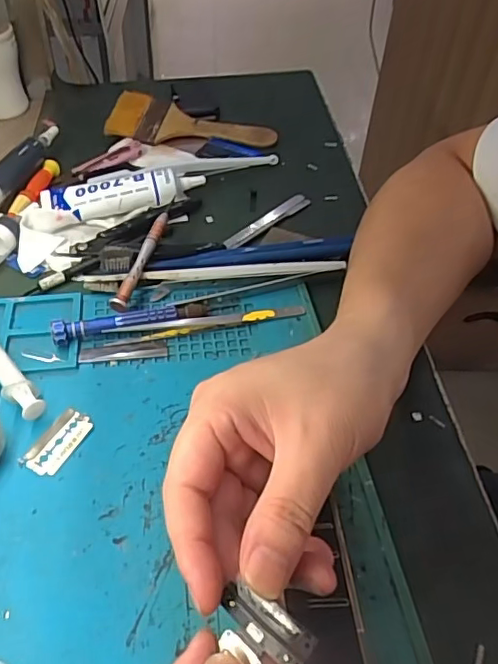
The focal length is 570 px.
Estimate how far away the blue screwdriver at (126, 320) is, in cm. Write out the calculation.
Edges: (51, 335), (206, 313)
Actual span parallel to the image plane ~ 10.3 cm
Apparent span = sqrt((206 - 51)**2 + (335 - 313)**2) = 157 px
Distance from the camera = focal length * actual span / apparent span = 570 * 10.3 / 157 = 37.4 cm
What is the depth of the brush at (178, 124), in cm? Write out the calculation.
Edges: (111, 110), (276, 142)
Actual span parallel to the image plane ~ 16.4 cm
Apparent span = sqrt((276 - 111)**2 + (142 - 110)**2) = 168 px
Distance from the camera = focal length * actual span / apparent span = 570 * 16.4 / 168 = 55.6 cm
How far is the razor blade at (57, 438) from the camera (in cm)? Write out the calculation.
Edges: (85, 414), (33, 472)
Actual span parallel to the image plane ~ 4.4 cm
Apparent span = sqrt((85 - 33)**2 + (472 - 414)**2) = 78 px
Distance from the camera = focal length * actual span / apparent span = 570 * 4.4 / 78 = 32.2 cm
